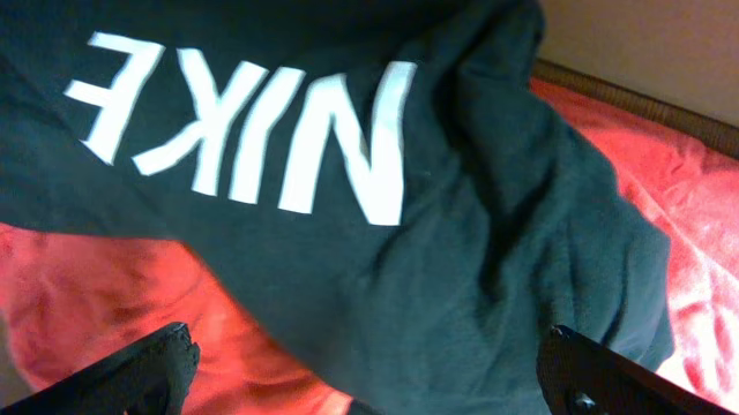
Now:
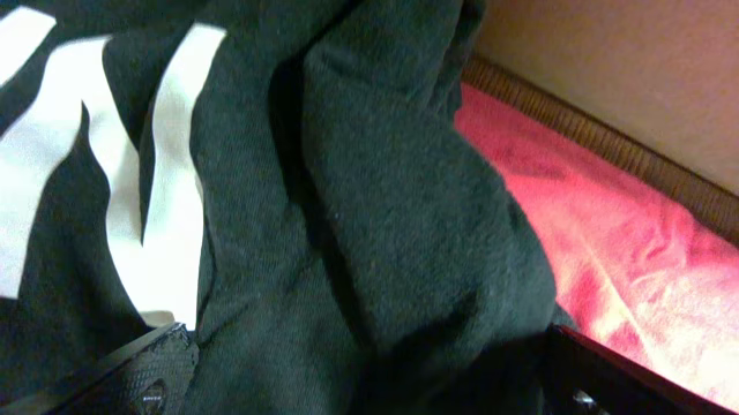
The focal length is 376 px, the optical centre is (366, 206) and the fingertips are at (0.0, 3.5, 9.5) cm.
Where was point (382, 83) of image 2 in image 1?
[496, 76]
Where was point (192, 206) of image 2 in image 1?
[397, 153]
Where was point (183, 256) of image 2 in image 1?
[392, 180]
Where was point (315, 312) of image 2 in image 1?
[467, 202]
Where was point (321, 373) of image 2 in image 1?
[473, 236]
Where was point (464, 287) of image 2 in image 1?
[547, 166]
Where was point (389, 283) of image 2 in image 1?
[510, 171]
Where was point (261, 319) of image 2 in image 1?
[437, 211]
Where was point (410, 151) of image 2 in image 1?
[513, 107]
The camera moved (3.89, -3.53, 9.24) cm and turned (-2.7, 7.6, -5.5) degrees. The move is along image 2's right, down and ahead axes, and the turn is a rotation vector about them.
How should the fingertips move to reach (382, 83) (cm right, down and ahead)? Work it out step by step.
Same point in image 1: (496, 76)
Lens distortion: small
With the camera's turn undone = (496, 76) rotated by (2.7, -7.6, 5.5) degrees = (456, 72)
Parallax in x = 456 − 382 = 74 px
Pixels from centre = 456 − 366 = 90 px
Depth = (focal length × move right − pixels from centre × move ahead) / parallax = (376 × 3.89 − 90 × 9.24) / 74 = (1462.64 − 831.6) / 74 = 631.04 / 74 = 8.5 cm
Right of the camera = (x − centre x) × depth / focal length = (382 − 366) × 8.5 / 376 = 0.4 cm
Down from the camera = (y − centre y) × depth / focal length = (83 − 206) × 8.5 / 376 = -2.8 cm
Offset = (right, down, depth) − fingertips = (0.4, -2.8, 8.5) − (0.0, 3.5, 9.5) = (0.4, -6.3, -1.0) cm
Between the fingers? no
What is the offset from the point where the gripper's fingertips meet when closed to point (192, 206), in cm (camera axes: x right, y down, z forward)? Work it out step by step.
Same point in image 1: (397, 153)
Lens distortion: small
With the camera's turn undone = (397, 153) rotated by (2.7, -7.6, 5.5) degrees = (353, 136)
Parallax in x = 353 − 192 = 161 px
Pixels from centre = 353 − 366 = -13 px
Depth = (focal length × move right − pixels from centre × move ahead) / parallax = (376 × 3.89 − (-13) × 9.24) / 161 = (1462.64 − (-120.12)) / 161 = 1582.76 / 161 = 9.8 cm
Right of the camera = (x − centre x) × depth / focal length = (192 − 366) × 9.8 / 376 = -4.5 cm
Down from the camera = (y − centre y) × depth / focal length = (206 − 206) × 9.8 / 376 = 0.0 cm
Offset = (right, down, depth) − fingertips = (-4.5, 0.0, 9.8) − (0.0, 3.5, 9.5) = (-4.5, -3.5, 0.3) cm
Between the fingers? no
